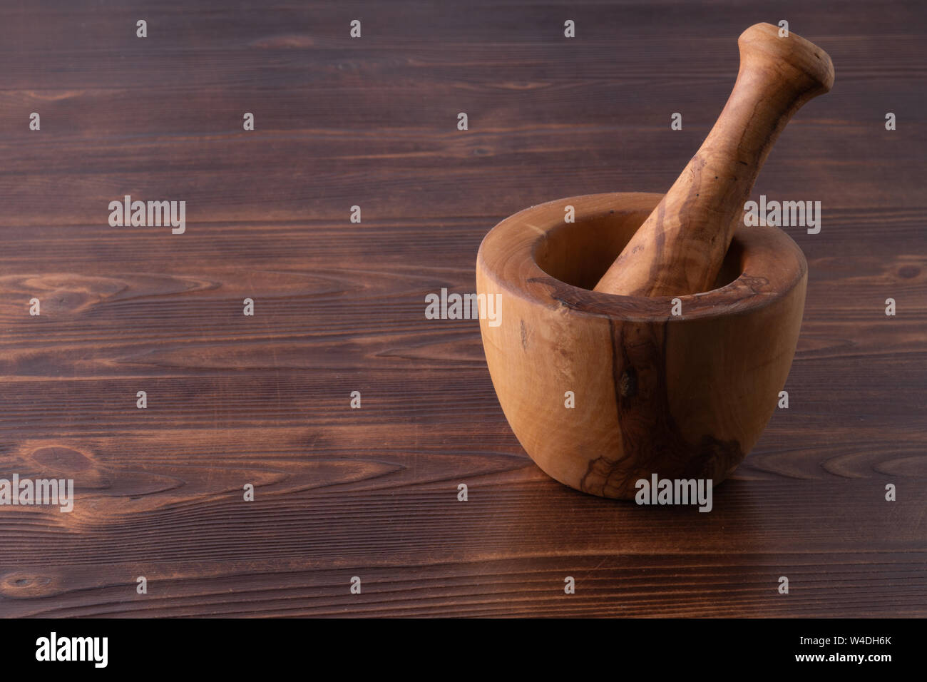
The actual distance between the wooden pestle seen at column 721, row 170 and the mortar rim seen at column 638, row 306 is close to 7.2 centimetres.
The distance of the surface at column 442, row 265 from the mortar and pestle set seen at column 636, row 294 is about 20.8 centimetres.
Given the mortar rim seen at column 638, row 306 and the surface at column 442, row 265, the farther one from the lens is the surface at column 442, row 265.
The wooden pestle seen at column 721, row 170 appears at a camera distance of 58.1 centimetres.
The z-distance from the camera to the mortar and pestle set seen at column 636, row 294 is 58.7 centimetres.
